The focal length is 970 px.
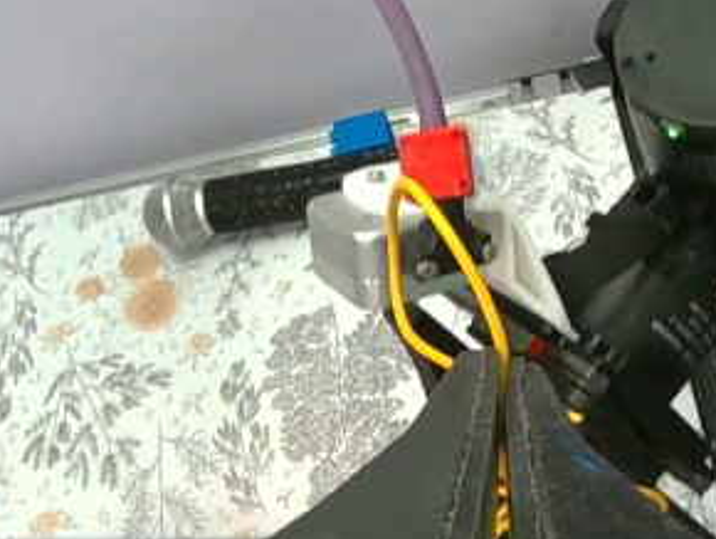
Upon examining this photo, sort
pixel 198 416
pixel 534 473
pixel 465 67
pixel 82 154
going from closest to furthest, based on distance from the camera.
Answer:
pixel 534 473, pixel 198 416, pixel 465 67, pixel 82 154

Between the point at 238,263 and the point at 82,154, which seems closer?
the point at 238,263

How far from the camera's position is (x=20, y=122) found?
2.548 ft

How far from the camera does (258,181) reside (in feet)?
2.246

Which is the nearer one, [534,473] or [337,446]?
[534,473]

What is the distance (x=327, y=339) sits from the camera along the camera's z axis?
64.6cm

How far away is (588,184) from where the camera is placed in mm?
656

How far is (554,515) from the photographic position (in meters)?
0.084

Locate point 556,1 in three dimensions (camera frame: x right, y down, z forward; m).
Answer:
(0.147, -0.198, 0.702)

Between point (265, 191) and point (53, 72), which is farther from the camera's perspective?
point (53, 72)

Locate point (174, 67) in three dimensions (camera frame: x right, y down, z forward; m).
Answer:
(-0.132, -0.147, 0.736)

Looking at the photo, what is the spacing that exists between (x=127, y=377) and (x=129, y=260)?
0.314ft

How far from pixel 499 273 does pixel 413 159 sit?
4.4 centimetres

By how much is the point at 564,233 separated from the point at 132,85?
339 mm

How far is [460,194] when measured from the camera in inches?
10.05

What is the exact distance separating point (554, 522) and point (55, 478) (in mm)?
611

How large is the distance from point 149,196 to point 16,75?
142 millimetres

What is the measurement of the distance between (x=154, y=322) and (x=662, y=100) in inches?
19.72

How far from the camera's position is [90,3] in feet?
2.252

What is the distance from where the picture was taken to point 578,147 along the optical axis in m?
0.674

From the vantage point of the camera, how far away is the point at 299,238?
2.290 feet

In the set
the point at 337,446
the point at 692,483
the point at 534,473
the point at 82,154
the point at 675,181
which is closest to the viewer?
the point at 534,473

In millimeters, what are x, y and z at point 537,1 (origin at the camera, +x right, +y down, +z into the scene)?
(132, -197, 701)
